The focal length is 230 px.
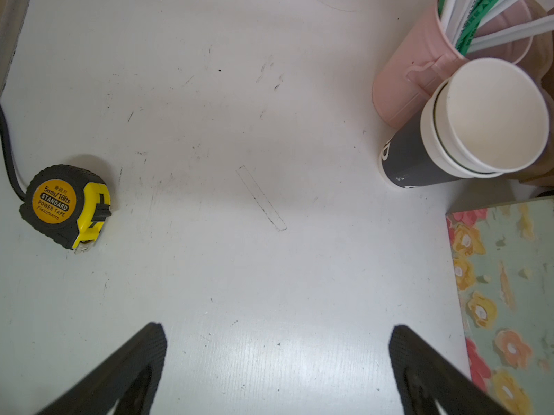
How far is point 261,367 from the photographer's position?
25.7cm

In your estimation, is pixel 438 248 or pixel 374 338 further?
pixel 438 248

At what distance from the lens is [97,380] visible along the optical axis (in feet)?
0.213

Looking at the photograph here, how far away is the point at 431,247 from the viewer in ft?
0.959

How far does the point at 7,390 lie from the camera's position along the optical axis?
0.234 metres

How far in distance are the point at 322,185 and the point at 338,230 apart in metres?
0.056

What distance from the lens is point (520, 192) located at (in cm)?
31.3

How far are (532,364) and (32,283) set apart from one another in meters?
0.500

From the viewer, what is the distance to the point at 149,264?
26.1 cm

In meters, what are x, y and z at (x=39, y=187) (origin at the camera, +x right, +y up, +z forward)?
(-0.233, 0.018, 0.229)

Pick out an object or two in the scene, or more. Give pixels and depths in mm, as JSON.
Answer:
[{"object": "tape measure", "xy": [65, 206], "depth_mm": 229}, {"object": "pink straw holder", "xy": [411, 79], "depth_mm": 240}]

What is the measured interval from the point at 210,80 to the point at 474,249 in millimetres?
368

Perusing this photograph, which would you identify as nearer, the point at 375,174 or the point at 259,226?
the point at 259,226

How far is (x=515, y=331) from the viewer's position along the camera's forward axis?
22.4cm

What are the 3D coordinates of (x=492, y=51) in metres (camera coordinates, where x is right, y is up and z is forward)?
(0.224, 0.152, 0.239)

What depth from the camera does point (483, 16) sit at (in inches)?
8.25

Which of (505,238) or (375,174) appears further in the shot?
(375,174)

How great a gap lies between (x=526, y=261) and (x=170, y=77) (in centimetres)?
42.3
